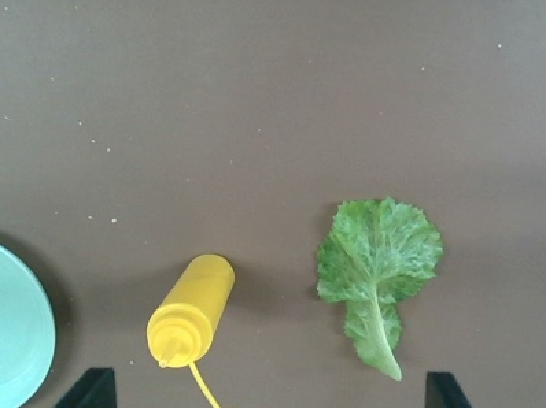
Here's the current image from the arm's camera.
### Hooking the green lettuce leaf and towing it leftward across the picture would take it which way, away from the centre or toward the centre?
toward the centre

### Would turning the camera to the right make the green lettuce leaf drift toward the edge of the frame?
no

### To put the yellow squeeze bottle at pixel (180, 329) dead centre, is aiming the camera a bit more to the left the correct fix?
yes

